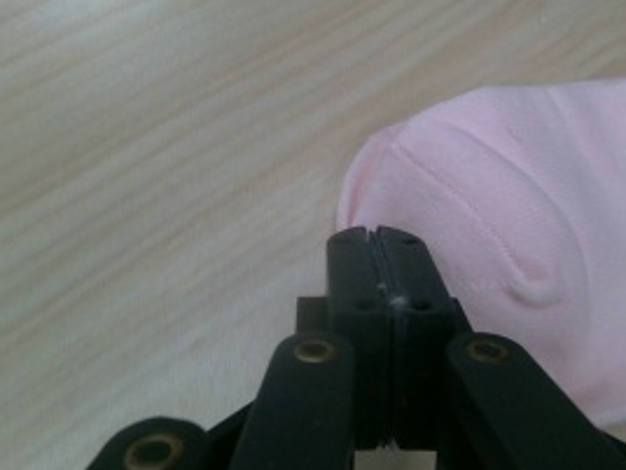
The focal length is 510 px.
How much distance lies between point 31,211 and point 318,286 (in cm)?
6.9

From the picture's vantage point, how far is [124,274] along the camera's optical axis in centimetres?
11.4

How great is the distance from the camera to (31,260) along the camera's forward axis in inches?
4.48

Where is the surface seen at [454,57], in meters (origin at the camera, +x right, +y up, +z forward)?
(0.041, 0.051, 0.146)

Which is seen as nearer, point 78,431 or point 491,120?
point 78,431

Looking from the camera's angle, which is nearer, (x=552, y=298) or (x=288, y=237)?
(x=552, y=298)

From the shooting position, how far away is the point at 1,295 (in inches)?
4.34

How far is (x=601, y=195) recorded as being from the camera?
0.373 ft

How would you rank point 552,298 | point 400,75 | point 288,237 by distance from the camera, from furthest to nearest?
point 400,75 > point 288,237 > point 552,298

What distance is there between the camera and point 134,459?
0.057 meters

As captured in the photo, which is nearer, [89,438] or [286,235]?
[89,438]

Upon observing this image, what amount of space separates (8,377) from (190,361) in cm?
3.7

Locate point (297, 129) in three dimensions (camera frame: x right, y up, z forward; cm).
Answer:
(-0.4, 2.7, 13.3)

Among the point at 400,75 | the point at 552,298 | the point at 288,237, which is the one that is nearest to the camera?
the point at 552,298

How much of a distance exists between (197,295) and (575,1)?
0.147 meters

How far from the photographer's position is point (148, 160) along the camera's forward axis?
126 mm

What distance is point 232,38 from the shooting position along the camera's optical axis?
0.143 meters

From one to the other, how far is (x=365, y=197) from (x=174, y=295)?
1.87 inches

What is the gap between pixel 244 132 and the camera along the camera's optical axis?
0.430 ft

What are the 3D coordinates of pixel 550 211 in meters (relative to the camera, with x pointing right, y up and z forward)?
(0.050, 0.005, 0.107)

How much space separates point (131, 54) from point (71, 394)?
0.288 feet

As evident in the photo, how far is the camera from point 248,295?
0.114 m

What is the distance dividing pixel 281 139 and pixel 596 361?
8.7cm
